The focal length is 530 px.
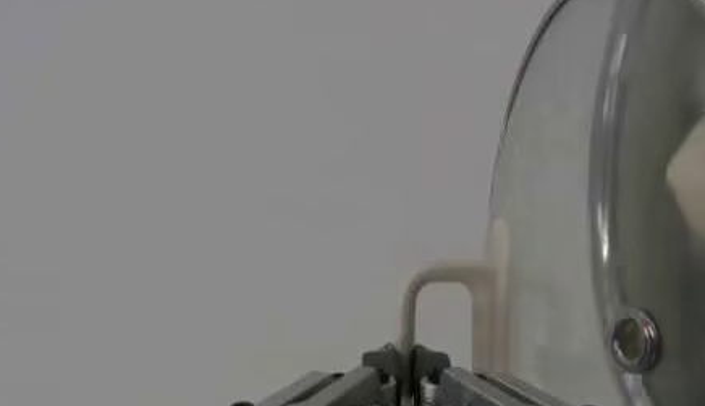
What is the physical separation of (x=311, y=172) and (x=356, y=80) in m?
0.110

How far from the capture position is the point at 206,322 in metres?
0.545

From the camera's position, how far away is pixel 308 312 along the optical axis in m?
0.542

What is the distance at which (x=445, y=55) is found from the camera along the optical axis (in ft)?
1.883

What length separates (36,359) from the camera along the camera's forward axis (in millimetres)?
540

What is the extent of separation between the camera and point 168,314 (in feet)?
1.791

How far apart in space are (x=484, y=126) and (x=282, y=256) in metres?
0.251

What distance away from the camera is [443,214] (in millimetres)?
550

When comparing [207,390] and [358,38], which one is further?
[358,38]

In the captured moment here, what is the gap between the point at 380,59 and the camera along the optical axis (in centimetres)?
57.8

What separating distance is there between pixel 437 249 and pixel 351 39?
24.3cm

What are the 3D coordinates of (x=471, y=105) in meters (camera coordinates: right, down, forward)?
(0.126, -0.102, 0.565)

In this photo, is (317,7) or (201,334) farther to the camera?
(317,7)

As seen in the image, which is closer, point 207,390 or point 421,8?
point 207,390

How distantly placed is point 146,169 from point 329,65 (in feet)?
0.725

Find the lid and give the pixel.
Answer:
(573, 206)

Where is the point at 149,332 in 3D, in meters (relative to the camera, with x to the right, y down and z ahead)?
(-0.207, 0.132, 0.544)

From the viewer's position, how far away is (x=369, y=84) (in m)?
0.575
